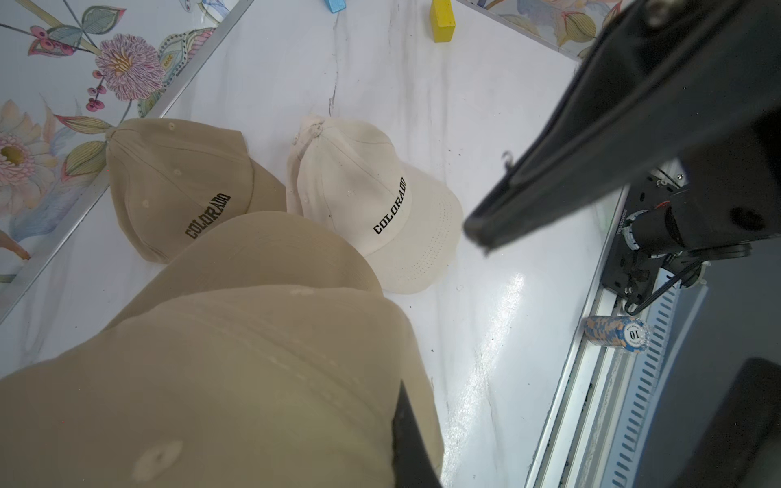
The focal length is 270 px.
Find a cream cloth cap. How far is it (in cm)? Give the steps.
Position in the image: (358, 198)
Edge pixels: (294, 139), (448, 263)
Apparent span = sqrt((448 - 294)**2 + (263 - 139)**2) = 198 px
Physical span ~ 24.0 cm
Distance = focal length * physical span / apparent span = 270 * 24.0 / 198 = 32.7 cm
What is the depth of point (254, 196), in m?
0.404
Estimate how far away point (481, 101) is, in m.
0.469
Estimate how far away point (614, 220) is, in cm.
43.8
